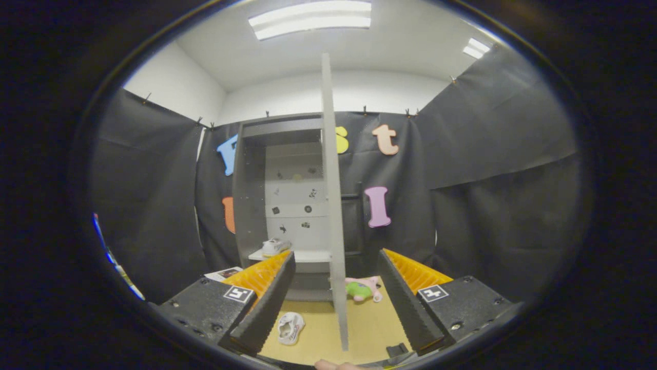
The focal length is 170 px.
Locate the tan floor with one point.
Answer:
(367,329)

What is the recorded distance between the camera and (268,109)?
1639mm

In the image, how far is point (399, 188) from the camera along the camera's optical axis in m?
1.099

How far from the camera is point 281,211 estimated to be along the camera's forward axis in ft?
2.729

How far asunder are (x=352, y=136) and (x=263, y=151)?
0.642 metres

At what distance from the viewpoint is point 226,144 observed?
1100mm

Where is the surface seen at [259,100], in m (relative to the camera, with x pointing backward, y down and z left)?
(-1.670, -1.315, 0.931)

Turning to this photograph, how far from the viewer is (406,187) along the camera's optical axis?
1105 mm

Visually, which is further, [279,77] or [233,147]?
[279,77]

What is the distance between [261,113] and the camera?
163.4cm

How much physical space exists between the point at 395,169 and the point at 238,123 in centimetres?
131.5

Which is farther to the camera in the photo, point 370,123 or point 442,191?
point 370,123

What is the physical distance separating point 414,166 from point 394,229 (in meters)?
0.536

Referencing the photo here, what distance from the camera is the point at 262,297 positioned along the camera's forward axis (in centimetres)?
7.2

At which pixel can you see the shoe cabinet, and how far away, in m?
[279,205], 0.836 m

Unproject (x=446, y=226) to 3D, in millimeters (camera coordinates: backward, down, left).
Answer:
(-916, 265, -755)

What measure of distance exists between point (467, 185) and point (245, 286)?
1.046 metres

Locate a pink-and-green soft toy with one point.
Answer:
(363,288)

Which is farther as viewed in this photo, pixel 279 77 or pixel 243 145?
pixel 279 77

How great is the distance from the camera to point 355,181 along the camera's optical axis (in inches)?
43.98
